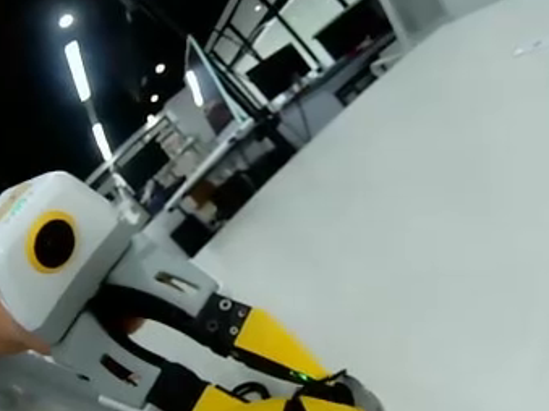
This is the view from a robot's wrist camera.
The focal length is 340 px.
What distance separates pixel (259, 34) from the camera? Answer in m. 3.931 m
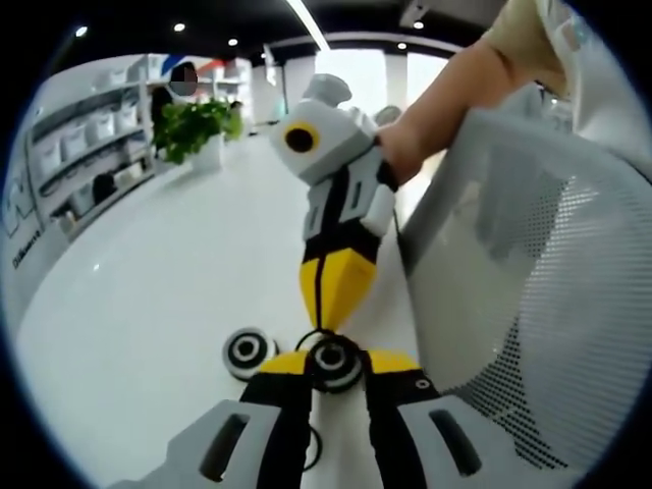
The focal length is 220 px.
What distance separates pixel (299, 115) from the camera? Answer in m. 0.137 m
